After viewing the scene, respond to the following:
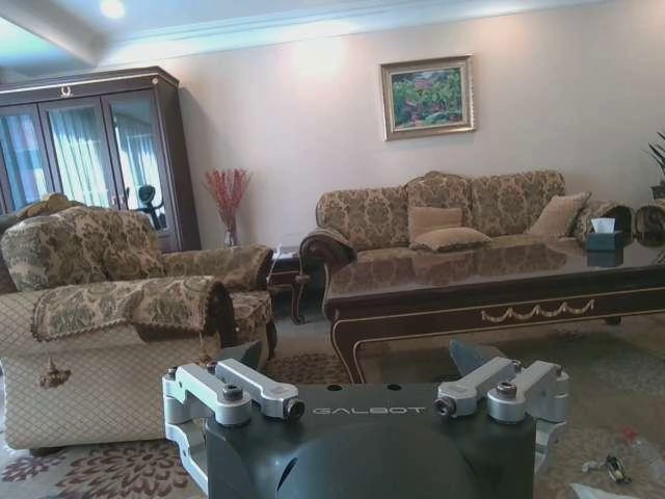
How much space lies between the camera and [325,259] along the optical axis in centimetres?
289.7

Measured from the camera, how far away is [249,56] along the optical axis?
3621 millimetres

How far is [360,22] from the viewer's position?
3.558 metres

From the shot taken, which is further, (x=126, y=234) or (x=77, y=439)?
(x=126, y=234)

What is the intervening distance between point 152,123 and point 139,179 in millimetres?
478

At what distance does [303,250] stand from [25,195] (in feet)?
8.482

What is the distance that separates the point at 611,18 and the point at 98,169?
4584mm

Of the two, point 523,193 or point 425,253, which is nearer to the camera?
point 425,253

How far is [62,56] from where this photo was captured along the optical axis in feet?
11.125

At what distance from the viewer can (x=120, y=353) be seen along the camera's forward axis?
1526 millimetres

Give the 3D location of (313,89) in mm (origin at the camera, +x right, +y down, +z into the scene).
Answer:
(-187, -1479, 3643)

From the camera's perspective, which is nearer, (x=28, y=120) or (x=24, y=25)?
(x=24, y=25)

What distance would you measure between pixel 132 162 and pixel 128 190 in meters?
0.239

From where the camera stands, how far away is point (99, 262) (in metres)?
1.783

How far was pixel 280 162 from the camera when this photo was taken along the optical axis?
373.6 centimetres

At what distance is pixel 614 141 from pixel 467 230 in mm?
1879

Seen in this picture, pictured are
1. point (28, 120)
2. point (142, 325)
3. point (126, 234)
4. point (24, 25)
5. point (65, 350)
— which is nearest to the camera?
point (142, 325)

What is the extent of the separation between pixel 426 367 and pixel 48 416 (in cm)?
167.6

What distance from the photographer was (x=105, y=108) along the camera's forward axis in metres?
3.295

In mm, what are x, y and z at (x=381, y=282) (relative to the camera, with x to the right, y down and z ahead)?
(215, 120, 1860)

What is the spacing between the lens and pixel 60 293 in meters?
1.459

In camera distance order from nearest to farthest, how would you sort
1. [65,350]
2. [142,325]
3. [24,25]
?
[142,325] < [65,350] < [24,25]

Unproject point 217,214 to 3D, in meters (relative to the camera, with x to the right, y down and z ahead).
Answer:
(-1.083, -0.382, 3.804)
